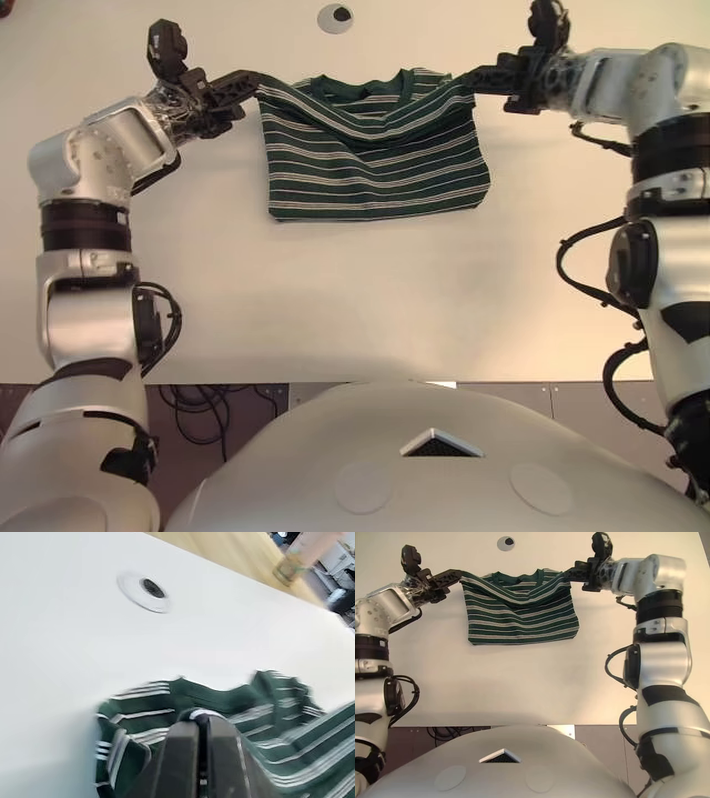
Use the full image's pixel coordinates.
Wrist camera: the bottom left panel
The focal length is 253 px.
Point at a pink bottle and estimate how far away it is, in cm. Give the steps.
Location: (306, 542)
Opposite edges: (300, 534), (321, 556)
Size in the image = √((321 - 300)² + (556 - 534)²) = 30 px
Real size ≈ 7.2 cm
Distance from the camera = focal length · real size / size in the image = 253 · 7.2 / 30 = 60.7 cm
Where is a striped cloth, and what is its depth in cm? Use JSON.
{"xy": [324, 764], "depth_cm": 25.1}
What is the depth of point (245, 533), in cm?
68.4
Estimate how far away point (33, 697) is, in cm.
15.7
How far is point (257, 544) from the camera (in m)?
0.687
